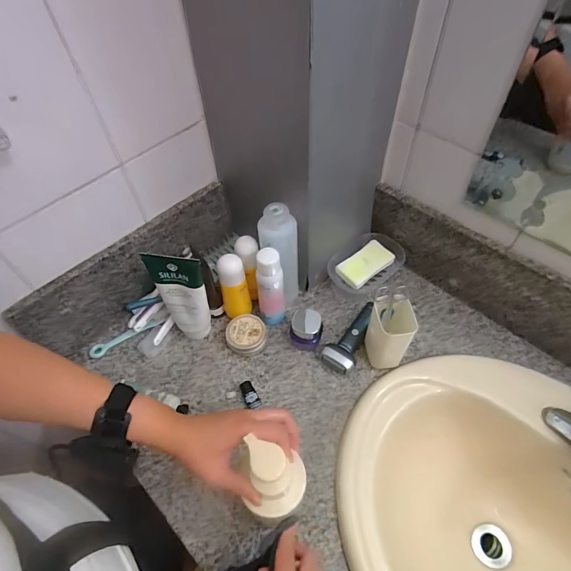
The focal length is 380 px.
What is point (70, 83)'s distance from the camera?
47.6cm

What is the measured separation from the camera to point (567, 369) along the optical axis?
0.625 meters

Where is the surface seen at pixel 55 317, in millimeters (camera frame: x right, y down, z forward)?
(-359, 49, 587)

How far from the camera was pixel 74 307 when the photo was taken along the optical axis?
605mm

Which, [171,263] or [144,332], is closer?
[171,263]

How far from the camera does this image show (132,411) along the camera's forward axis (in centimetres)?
40.4

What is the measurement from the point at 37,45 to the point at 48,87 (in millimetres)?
55

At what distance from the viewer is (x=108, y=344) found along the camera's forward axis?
66.4cm

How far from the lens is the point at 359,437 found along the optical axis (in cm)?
57.1

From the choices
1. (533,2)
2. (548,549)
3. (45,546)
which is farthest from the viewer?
(548,549)

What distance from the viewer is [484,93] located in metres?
0.487

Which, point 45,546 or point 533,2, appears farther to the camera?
point 533,2

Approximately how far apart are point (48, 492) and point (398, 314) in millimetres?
494

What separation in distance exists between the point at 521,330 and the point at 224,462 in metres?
0.540

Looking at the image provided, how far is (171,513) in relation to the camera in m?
0.519

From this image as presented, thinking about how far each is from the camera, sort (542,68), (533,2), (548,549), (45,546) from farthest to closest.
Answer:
(542,68)
(548,549)
(533,2)
(45,546)

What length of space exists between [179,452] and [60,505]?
0.118 metres

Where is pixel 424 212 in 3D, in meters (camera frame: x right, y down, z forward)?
(0.238, -0.124, 0.652)

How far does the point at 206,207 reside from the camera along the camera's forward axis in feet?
2.340

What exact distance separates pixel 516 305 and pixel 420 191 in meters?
0.243

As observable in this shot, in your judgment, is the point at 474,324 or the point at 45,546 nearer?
the point at 45,546

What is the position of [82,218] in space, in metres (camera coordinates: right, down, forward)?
(-0.332, -0.109, 0.614)

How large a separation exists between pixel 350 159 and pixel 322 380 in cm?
43.0
